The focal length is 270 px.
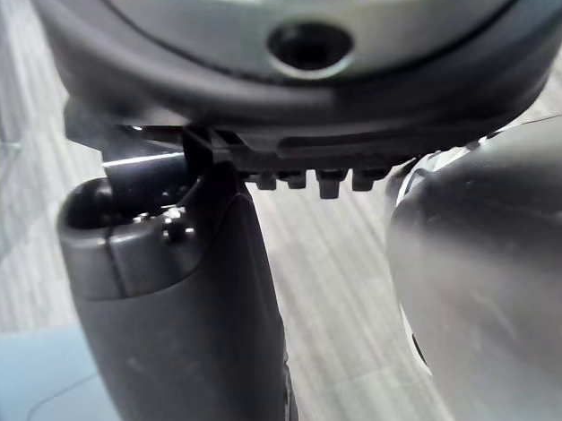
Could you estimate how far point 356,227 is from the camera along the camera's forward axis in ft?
2.036

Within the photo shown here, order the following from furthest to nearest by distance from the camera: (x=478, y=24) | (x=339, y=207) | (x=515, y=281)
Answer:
(x=339, y=207)
(x=515, y=281)
(x=478, y=24)

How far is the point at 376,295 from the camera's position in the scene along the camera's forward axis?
0.605m

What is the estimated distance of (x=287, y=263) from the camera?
71.1 cm

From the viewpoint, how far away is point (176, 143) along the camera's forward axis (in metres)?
0.059

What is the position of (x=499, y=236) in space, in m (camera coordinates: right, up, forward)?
(0.093, -0.011, 0.113)

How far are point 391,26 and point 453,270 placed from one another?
107 millimetres

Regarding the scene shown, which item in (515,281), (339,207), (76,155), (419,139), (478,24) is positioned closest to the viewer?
(478,24)

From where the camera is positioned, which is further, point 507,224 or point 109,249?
point 507,224

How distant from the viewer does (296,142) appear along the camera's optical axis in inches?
2.62

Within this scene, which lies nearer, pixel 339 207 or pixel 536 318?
pixel 536 318

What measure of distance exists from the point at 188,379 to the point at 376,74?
68 millimetres

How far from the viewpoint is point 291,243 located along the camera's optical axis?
0.702 meters

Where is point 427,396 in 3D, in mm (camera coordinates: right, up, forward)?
(313, -398, 562)

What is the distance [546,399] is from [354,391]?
0.640 metres

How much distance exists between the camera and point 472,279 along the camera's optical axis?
0.108m

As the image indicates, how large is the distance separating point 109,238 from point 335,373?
2.468ft

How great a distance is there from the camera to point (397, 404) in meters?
0.595

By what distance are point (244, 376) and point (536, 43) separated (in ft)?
0.287

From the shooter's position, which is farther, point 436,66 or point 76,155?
point 76,155

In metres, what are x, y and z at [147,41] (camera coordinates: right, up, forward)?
(-0.022, 0.028, 0.047)

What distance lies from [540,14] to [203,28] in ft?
0.184

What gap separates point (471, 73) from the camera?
48 millimetres
